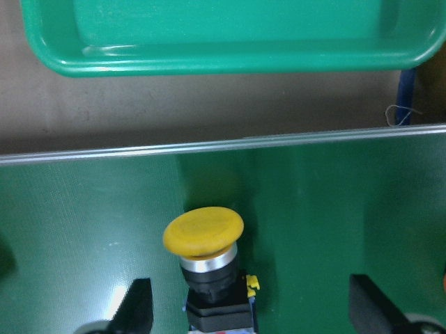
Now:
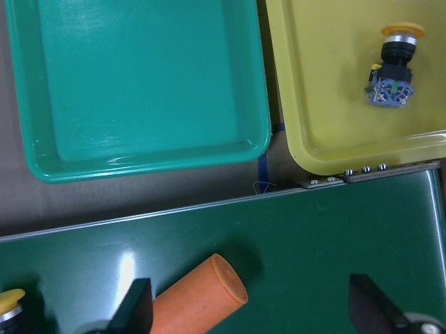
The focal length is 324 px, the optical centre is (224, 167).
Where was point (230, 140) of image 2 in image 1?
[365, 32]
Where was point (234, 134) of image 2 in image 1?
[373, 22]
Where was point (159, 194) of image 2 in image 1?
[236, 111]
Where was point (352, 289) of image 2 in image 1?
on the gripper
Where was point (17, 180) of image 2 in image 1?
[10, 69]
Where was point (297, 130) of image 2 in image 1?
out of view
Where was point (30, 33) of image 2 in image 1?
out of view
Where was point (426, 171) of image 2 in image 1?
out of view
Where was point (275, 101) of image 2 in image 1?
out of view
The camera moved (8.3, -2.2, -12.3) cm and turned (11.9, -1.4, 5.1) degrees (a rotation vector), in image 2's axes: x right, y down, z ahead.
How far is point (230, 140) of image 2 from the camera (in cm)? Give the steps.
In image 1: (365, 32)
Lens distortion: small
With the camera's turn undone = (365, 32) rotated by (-11.9, 1.4, -5.1) degrees = (356, 93)
Shift in x = 356 − 230 = 126 px
Pixels from centre = 356 − 224 = 132 px
Depth = (focal length × move right − pixels from centre × move ahead) / shift = (324 × 8.3 − 132 × (-12.3)) / 126 = (2689.2 − (-1623.6)) / 126 = 4312.8 / 126 = 34.2 cm
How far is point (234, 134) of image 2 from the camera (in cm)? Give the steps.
In image 1: (373, 22)
Lens distortion: small
With the camera's turn undone = (373, 22) rotated by (-11.9, 1.4, -5.1) degrees = (362, 84)
Shift in x = 362 − 234 = 128 px
Pixels from centre = 362 − 224 = 138 px
Depth = (focal length × move right − pixels from centre × move ahead) / shift = (324 × 8.3 − 138 × (-12.3)) / 128 = (2689.2 − (-1697.4)) / 128 = 4386.6 / 128 = 34.3 cm
